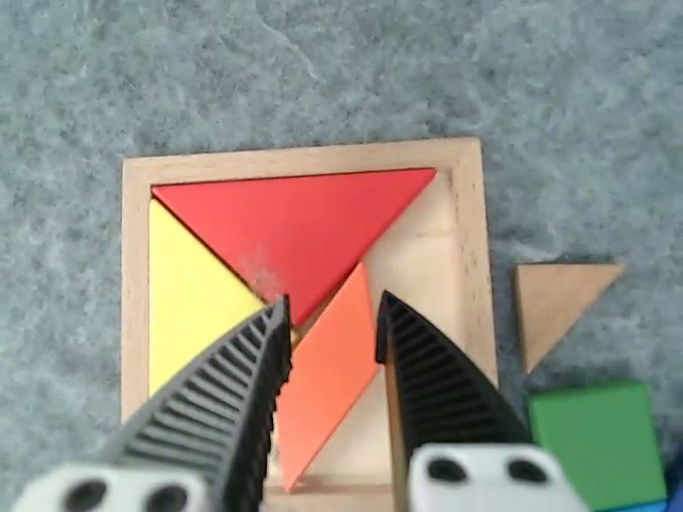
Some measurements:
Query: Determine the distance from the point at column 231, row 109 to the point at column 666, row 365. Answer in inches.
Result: About 7 inches
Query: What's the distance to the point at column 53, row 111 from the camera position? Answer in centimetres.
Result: About 18 centimetres
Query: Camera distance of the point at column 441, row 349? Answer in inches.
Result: About 4 inches
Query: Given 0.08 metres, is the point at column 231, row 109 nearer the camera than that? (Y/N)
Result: N
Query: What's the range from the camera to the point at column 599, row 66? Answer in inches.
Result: About 7 inches
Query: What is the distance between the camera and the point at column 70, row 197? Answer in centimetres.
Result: About 18 centimetres
